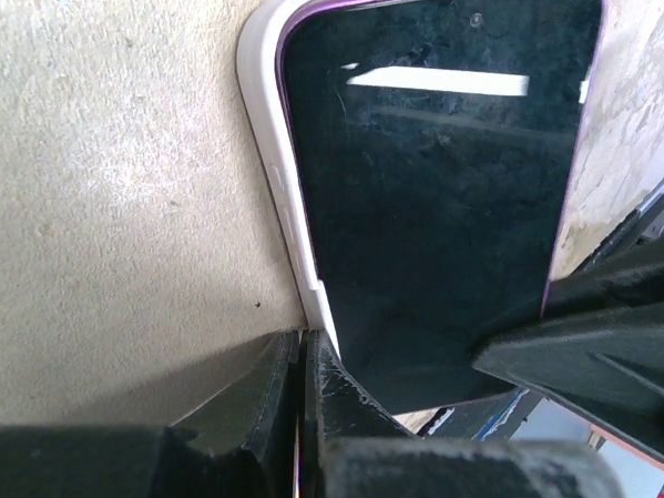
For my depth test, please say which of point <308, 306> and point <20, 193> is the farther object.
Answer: point <308, 306>
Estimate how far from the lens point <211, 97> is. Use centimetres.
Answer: 10
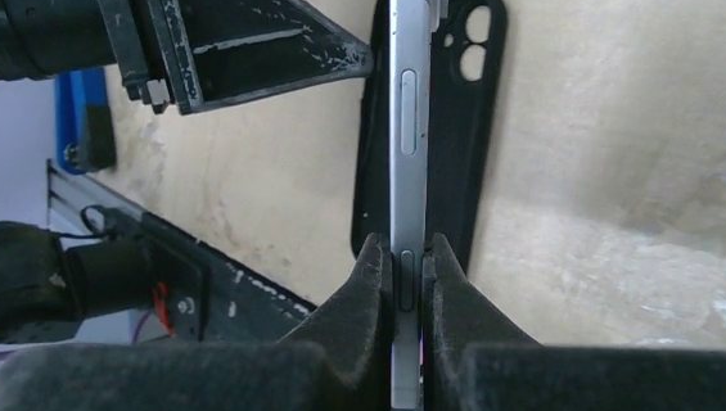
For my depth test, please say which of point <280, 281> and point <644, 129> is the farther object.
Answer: point <280, 281>
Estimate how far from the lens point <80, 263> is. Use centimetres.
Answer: 47
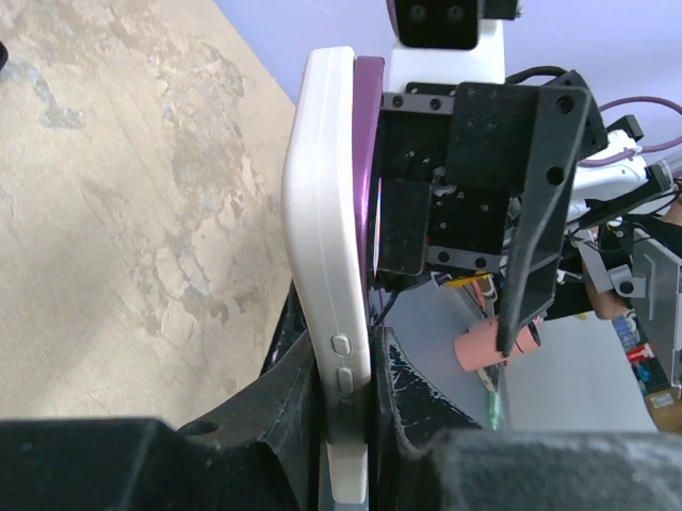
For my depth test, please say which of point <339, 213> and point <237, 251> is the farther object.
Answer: point <237, 251>
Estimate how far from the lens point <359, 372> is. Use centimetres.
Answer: 10
